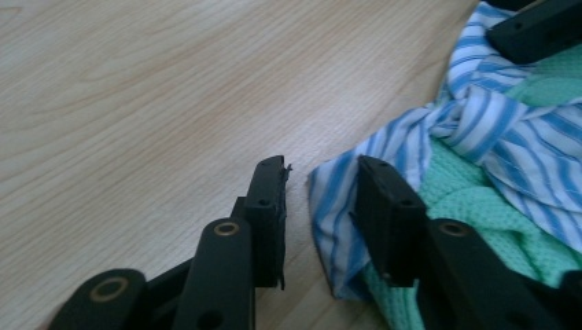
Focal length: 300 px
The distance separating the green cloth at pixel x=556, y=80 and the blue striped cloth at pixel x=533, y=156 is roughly 0.04 m.
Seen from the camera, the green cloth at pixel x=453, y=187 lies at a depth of 0.11 m.
